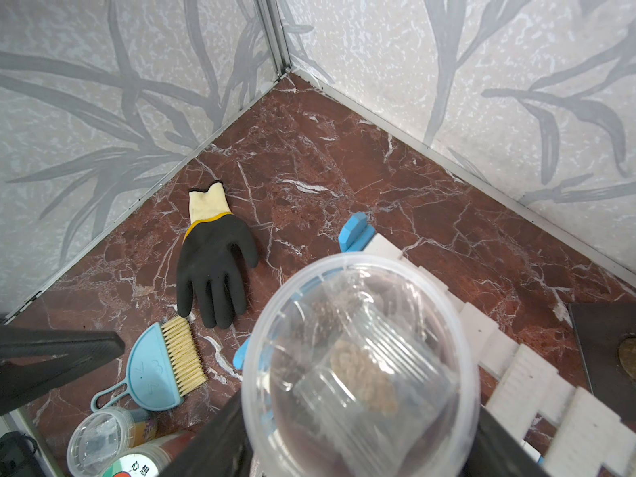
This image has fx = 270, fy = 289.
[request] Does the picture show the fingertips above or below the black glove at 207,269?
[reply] Below.
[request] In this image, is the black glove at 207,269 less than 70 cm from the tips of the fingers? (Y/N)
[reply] Y.
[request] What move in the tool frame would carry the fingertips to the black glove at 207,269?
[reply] Left by 22.8 cm, down by 13.7 cm and forward by 30.1 cm.
